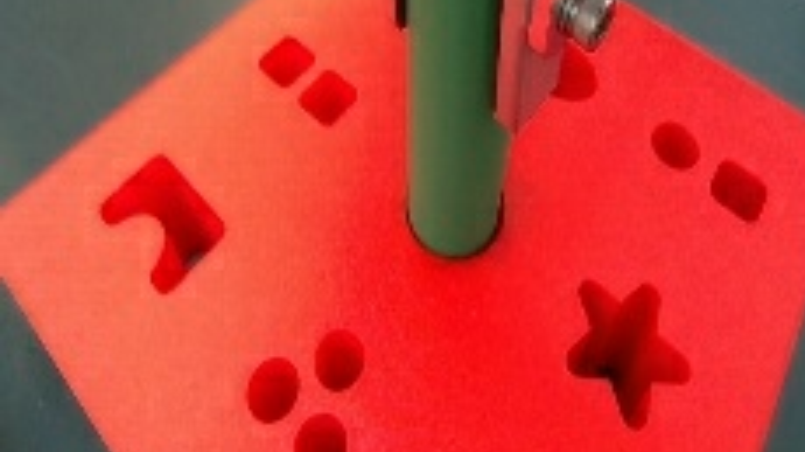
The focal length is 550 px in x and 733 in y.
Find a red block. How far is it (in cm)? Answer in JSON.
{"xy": [313, 404], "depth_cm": 15.7}
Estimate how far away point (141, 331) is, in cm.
16.7
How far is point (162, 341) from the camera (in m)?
0.17
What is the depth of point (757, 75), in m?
0.30
